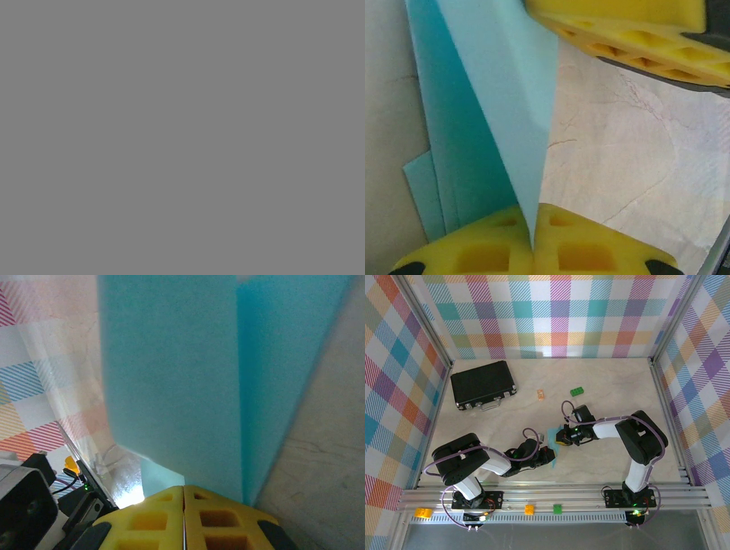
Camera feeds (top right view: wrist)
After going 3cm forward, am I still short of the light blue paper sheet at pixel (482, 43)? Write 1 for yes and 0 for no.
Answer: 0
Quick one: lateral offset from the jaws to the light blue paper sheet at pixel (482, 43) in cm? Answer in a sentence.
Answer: The left-right offset of the light blue paper sheet at pixel (482, 43) with respect to the end effector is 1.2cm left.
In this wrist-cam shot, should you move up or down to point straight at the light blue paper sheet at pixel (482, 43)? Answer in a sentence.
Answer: For the fingers to point right at the light blue paper sheet at pixel (482, 43), the wrist-cam view says move up.
